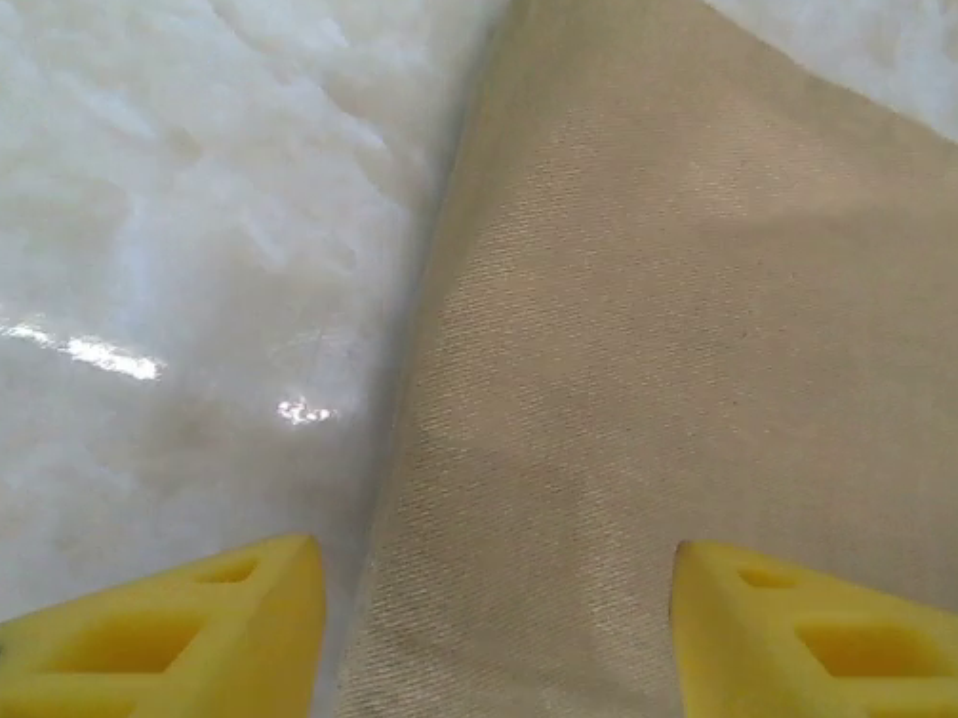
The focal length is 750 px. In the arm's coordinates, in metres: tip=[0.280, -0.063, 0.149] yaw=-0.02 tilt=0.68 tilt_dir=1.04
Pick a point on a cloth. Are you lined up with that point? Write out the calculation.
Cloth: at (736, 305)
Spot straight below the gripper: (328, 473)
Gap right in the picture ≈ 0.118 m
Gap up in the picture ≈ 0.050 m
Picture right, in the arm's axes = (cos(yaw), sin(yaw)) = (cos(-0.02), sin(-0.02)) = (1.000, -0.020)
Picture up, in the arm's axes = (-sin(yaw), cos(yaw)) = (0.020, 1.000)
Move = gap right × picture right + gap up × picture up = 0.118 × (1.000, -0.020) + 0.050 × (0.020, 1.000) = (0.119, 0.048) m
Goal = tip + move = (0.280, -0.063) + (0.119, 0.048) = (0.399, -0.015) m
Distance to move = √(0.119² + 0.048²) = 0.128 m
Lined up (within 0.02 m)? 0.128 ≥ 0.02, so no
